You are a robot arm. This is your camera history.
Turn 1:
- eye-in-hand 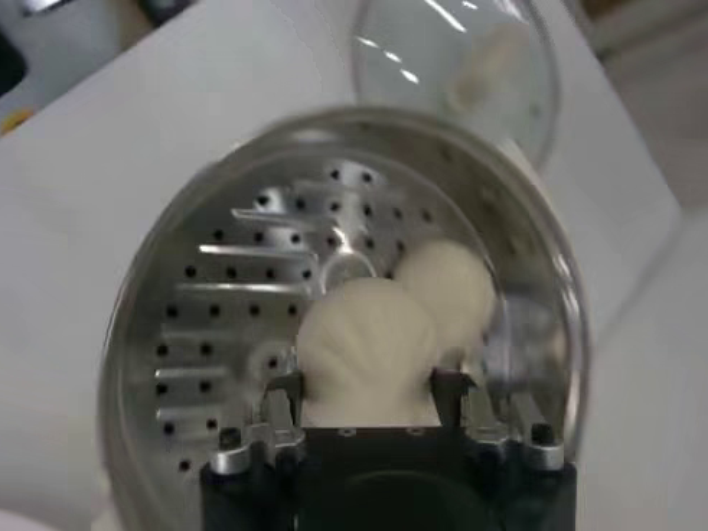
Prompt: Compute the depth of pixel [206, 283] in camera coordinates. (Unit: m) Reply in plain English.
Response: 0.287 metres, roughly.

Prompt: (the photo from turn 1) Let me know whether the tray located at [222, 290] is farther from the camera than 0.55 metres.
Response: no

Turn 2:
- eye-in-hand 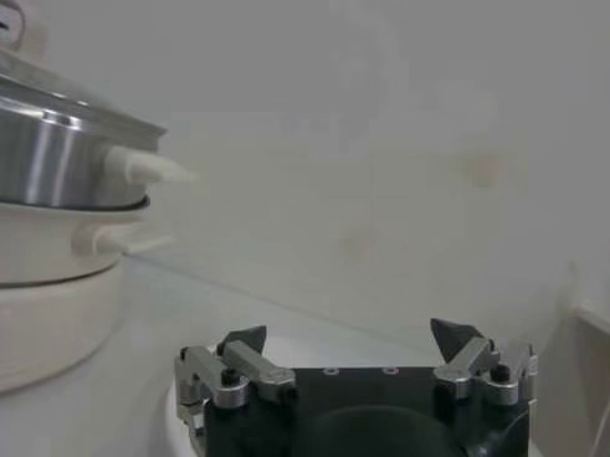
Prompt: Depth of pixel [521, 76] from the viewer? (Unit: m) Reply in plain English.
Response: I'd estimate 0.638 metres.

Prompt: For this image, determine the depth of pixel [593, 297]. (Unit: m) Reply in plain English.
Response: 0.670 metres or so.

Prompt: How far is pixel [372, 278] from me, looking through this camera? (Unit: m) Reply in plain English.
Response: Approximately 0.681 metres.

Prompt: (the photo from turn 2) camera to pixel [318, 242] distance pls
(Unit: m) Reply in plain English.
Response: Somewhere near 0.677 metres.

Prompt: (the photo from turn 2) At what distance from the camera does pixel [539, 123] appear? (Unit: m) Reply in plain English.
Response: The depth is 0.645 metres.

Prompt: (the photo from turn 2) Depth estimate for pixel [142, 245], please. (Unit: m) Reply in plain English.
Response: It's about 0.328 metres away.

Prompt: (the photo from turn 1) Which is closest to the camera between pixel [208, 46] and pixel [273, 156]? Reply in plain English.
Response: Pretty sure it's pixel [273, 156].

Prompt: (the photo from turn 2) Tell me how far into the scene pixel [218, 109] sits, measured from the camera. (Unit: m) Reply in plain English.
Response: It's about 0.671 metres away.

